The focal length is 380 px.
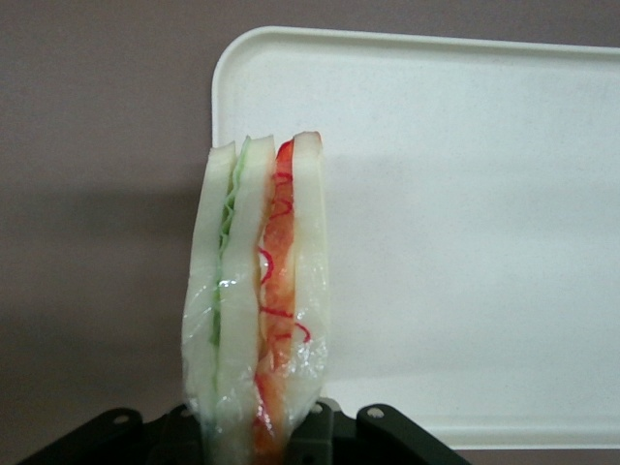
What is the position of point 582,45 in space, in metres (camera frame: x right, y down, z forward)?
(0.165, -0.118, 0.229)

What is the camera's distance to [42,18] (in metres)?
0.209

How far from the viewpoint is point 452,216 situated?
0.243m

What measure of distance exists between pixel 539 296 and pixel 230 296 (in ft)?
0.756

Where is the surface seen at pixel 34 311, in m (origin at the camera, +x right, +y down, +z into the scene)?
(-0.180, 0.048, 0.242)

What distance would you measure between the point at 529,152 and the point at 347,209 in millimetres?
122

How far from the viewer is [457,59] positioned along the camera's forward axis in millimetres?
225

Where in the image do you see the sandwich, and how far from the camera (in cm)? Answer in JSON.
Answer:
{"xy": [257, 310], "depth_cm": 12.1}

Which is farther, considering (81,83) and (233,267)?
(81,83)

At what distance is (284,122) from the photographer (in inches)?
8.85

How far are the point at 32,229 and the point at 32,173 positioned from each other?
0.112 ft

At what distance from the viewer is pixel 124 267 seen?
0.239m

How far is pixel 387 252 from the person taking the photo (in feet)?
0.804

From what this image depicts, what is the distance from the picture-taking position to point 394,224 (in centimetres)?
24.2

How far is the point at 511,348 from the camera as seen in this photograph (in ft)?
0.870

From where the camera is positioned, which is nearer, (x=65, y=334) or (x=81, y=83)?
(x=81, y=83)

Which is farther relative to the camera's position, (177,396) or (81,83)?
(177,396)

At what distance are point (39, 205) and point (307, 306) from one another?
0.199 m
